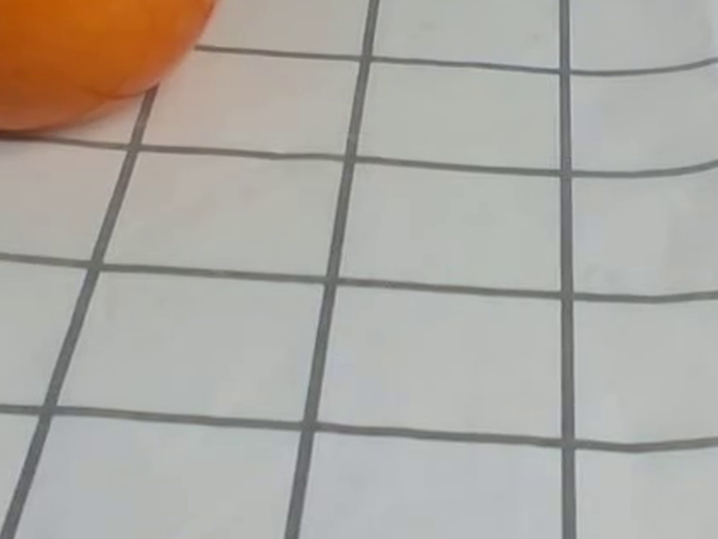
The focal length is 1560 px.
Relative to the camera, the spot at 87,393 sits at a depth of 0.292 m.
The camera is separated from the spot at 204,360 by 0.298 m.
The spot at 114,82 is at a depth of 0.330 m.
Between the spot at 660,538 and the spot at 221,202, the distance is 0.121 m.
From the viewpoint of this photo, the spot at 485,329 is 0.304 m away.
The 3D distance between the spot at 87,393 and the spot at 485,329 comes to 0.077 m.
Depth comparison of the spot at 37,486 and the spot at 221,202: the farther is the spot at 221,202.
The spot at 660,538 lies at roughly 0.266 m from the camera.
